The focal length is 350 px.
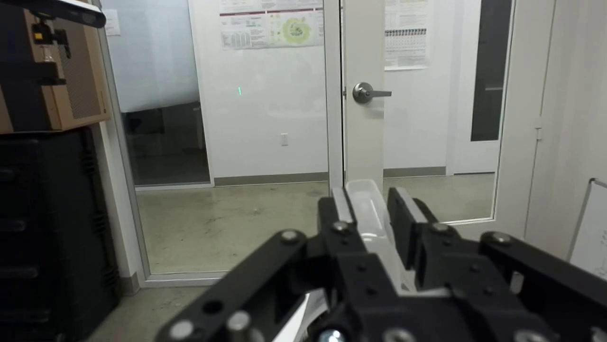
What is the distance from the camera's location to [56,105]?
4.440ft

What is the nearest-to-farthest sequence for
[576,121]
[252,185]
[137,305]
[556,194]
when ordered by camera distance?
[576,121], [556,194], [137,305], [252,185]

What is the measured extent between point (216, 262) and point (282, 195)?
3.396 feet

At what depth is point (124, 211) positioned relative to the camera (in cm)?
183.4

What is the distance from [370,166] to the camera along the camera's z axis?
159.8cm

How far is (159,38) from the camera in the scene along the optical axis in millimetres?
2710

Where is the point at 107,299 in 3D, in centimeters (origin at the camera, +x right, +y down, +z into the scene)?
(-97.0, 64.0, 173.4)

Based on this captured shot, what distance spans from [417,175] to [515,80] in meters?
1.305

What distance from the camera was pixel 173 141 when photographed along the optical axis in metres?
3.070

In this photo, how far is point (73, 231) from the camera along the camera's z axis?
1520 mm

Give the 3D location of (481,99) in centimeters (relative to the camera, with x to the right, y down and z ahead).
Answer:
(125.0, -50.3, 244.2)

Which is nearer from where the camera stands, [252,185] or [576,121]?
[576,121]

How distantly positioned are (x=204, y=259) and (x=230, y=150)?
3.822 ft

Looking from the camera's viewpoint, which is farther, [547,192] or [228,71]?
[228,71]

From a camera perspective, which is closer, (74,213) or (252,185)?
(74,213)

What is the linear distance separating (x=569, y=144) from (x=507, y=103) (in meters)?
0.326

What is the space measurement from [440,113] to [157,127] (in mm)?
2330

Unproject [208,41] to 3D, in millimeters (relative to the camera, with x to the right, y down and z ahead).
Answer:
(-761, -1045, 2807)

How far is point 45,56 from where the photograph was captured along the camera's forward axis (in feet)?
1.985

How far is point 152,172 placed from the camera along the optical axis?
3.186m

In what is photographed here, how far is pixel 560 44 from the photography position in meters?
1.456

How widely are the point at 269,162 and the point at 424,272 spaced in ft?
9.594

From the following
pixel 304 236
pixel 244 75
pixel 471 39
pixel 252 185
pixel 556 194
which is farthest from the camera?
pixel 252 185
